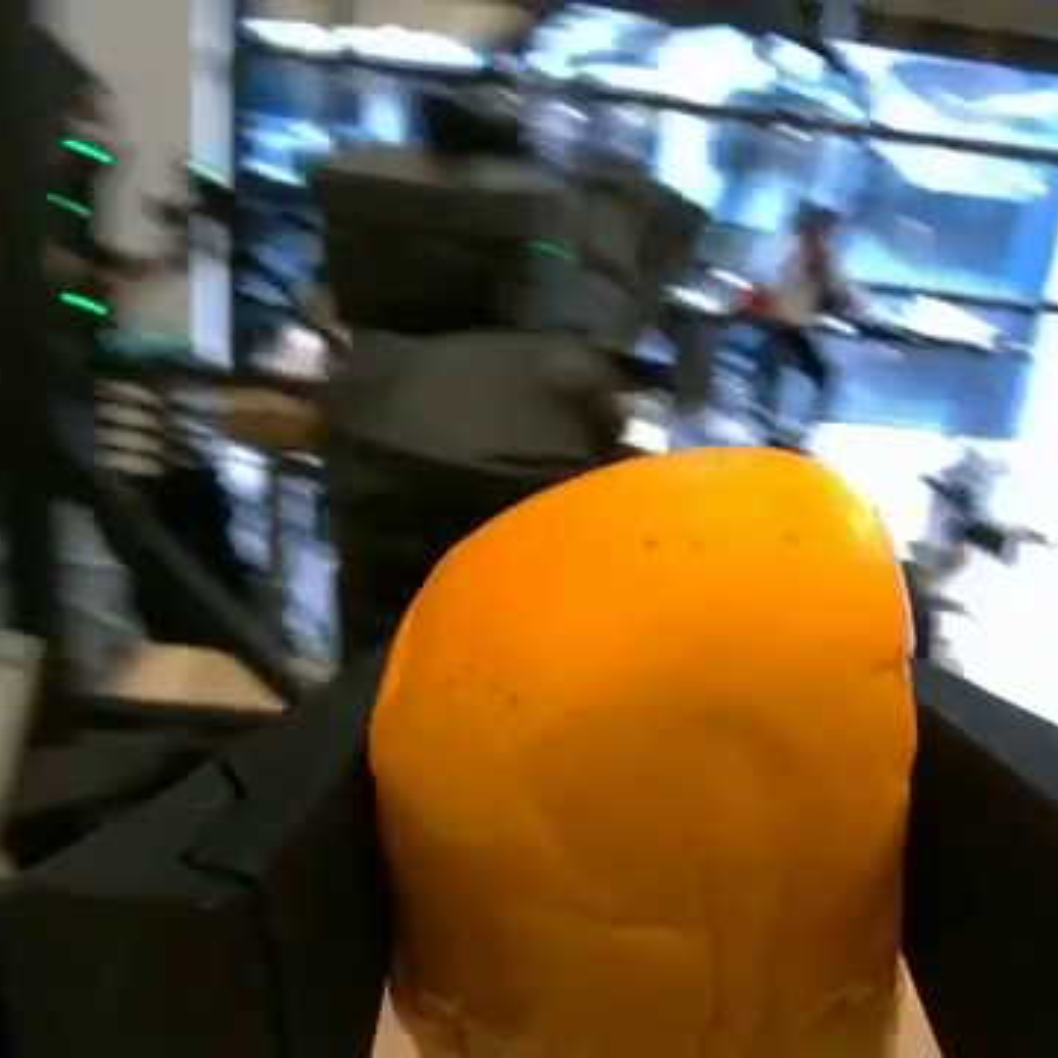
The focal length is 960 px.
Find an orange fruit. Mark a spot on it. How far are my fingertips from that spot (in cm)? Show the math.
Where the fingertips would meet: at (653, 684), depth: about 10.9 cm
Orange fruit: at (648, 747), depth: about 7.4 cm
Ahead = object depth - fingertip depth = 7.4 - 10.9 = -3.5 cm
Right of the fingertips: about -0.4 cm
Down from the fingertips: about -0.1 cm
Total distance = sqrt(ahead^2 + right^2 + down^2) = sqrt((-3.5)^2 + (-0.4)^2 + (-0.1)^2) = 3.5 cm
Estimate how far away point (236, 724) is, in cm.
71.2
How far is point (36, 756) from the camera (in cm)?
62.6
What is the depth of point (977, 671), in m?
2.919
